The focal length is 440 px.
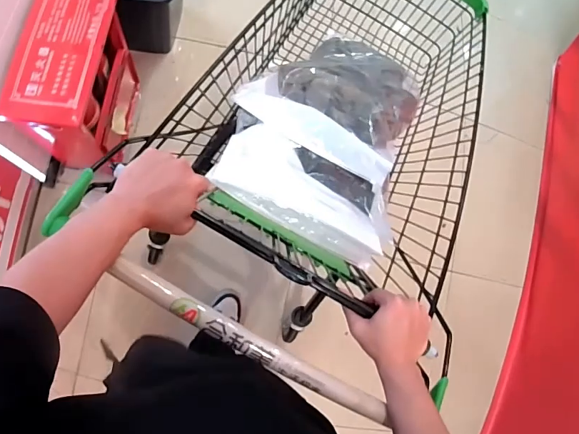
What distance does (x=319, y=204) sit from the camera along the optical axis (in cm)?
80.4

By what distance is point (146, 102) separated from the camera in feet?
4.350

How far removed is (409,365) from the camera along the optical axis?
49.9 cm

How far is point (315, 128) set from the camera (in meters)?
0.846

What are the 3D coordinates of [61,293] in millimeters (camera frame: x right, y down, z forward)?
(-194, 68, 338)

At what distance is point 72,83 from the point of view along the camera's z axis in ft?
2.617

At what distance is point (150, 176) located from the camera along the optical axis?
473 mm

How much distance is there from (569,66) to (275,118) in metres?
1.574

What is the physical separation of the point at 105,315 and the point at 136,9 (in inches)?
37.38

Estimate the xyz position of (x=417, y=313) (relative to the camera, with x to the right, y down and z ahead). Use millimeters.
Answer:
(159, 116, 513)

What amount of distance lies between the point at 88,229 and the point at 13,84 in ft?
1.956

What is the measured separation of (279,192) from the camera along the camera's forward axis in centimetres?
79.0

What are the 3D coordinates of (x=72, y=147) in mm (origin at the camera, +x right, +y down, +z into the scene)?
(-651, -214, 1206)

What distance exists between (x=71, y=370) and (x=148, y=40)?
3.508 ft

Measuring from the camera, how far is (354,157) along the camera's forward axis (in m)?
0.843

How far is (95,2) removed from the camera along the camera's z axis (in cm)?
82.9
